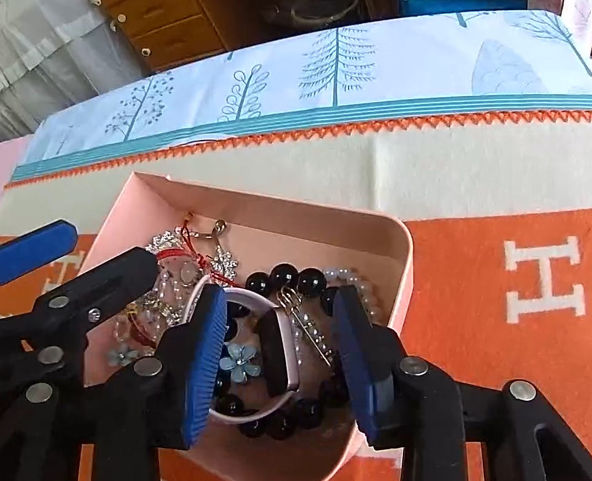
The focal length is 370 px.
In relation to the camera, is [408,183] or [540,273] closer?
[540,273]

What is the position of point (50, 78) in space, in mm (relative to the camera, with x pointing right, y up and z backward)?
(-972, 623, -1125)

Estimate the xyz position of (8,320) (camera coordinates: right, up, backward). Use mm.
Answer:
(-87, -27, -86)

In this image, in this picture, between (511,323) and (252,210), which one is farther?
(252,210)

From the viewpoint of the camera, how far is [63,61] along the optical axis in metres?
1.060

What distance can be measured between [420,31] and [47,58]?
1.392 meters

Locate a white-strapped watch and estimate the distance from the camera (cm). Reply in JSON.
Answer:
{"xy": [280, 353], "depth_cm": 16.7}

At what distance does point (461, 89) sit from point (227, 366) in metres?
0.233

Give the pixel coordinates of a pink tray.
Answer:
(403, 269)

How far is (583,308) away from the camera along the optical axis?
0.145m

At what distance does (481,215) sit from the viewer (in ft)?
0.611

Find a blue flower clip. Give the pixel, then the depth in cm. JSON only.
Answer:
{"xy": [238, 361], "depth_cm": 18.0}

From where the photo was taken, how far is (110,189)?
0.971 feet

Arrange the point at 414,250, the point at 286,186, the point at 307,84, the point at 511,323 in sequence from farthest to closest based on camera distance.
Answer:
the point at 307,84, the point at 286,186, the point at 414,250, the point at 511,323

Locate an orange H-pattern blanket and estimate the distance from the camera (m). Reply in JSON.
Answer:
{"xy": [540, 275], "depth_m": 0.161}

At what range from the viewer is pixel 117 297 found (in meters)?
0.123

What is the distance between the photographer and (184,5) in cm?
95.7

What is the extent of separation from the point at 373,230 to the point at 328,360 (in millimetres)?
66

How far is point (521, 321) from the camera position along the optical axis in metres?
0.156

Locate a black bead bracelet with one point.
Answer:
(293, 275)

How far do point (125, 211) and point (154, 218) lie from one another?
2.6 cm

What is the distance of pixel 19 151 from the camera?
27.42 inches
